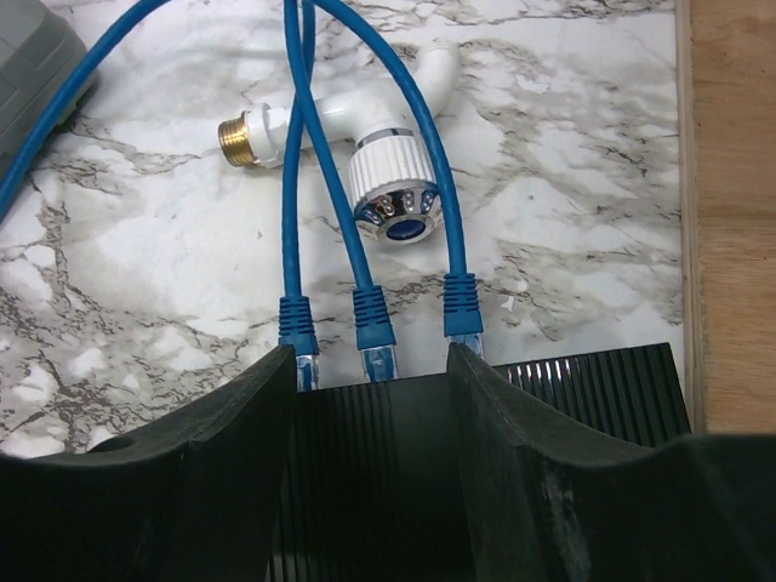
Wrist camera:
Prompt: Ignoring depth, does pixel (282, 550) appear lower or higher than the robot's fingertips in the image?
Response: lower

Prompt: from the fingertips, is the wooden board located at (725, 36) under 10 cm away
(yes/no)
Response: no

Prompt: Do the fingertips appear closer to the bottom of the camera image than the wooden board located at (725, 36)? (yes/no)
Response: yes

